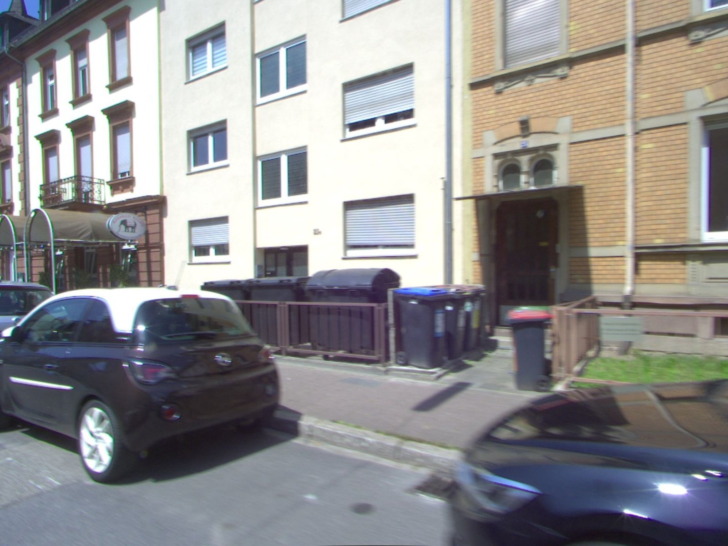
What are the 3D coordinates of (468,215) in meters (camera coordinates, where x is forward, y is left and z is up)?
(9.01, -2.12, 1.10)

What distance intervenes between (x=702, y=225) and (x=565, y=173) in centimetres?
222

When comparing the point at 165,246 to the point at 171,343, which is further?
the point at 165,246

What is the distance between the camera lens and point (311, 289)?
726 cm

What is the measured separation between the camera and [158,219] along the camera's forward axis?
1497 cm

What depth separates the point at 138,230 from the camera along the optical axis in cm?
1493

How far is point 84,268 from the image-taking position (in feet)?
59.8

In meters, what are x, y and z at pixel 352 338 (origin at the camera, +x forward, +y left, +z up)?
(6.99, 0.17, -0.99)

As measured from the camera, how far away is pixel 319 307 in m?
7.17

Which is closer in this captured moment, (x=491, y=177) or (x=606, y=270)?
(x=606, y=270)

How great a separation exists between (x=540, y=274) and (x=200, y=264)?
399 inches

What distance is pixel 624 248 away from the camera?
24.4 feet

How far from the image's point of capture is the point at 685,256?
6.92 m

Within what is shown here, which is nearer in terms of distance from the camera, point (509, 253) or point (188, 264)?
point (509, 253)

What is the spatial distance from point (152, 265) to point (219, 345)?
1278cm

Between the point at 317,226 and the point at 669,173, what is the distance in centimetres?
737

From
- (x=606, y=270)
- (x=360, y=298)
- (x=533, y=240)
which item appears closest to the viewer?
(x=360, y=298)

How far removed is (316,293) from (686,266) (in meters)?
5.83

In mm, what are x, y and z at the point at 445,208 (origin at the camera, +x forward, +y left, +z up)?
(9260, -1701, 1292)

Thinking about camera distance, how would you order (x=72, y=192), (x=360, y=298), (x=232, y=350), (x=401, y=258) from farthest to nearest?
1. (x=72, y=192)
2. (x=401, y=258)
3. (x=360, y=298)
4. (x=232, y=350)

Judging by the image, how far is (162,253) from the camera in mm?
14948

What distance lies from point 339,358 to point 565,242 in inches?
177

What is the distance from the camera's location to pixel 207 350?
152 inches
